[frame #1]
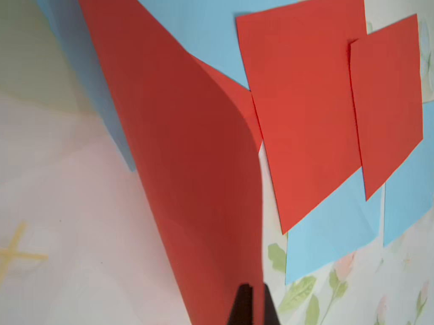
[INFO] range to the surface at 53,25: 0.151 m
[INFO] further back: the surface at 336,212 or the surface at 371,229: the surface at 371,229
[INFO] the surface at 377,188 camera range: 0.357 m
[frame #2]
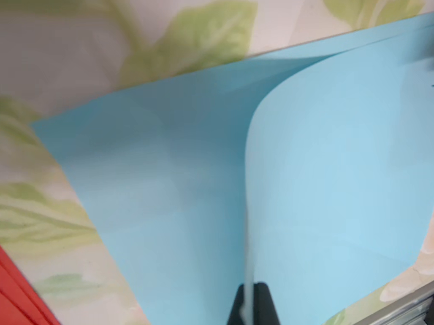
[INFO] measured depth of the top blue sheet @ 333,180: 0.142 m
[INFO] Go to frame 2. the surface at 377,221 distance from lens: 0.173 m
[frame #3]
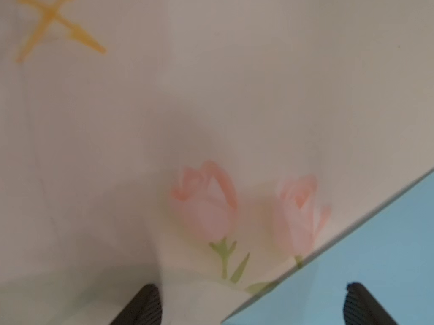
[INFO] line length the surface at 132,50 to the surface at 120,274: 0.066 m
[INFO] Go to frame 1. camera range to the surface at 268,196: 0.250 m
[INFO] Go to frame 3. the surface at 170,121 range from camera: 0.092 m
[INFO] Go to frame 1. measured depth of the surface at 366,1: 0.287 m
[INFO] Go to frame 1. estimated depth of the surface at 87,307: 0.185 m
